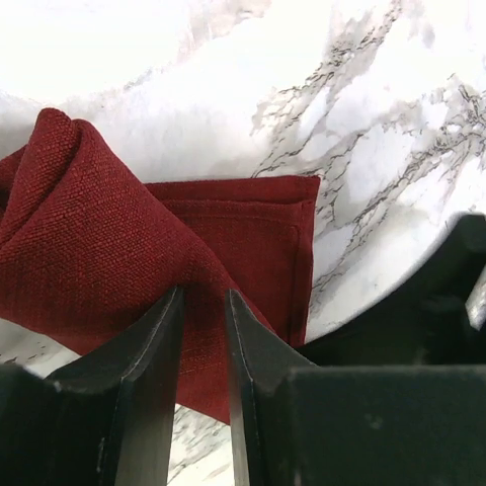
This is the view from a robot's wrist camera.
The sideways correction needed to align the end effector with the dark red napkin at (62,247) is 39 millimetres to the left.
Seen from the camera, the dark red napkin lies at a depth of 113 millimetres.
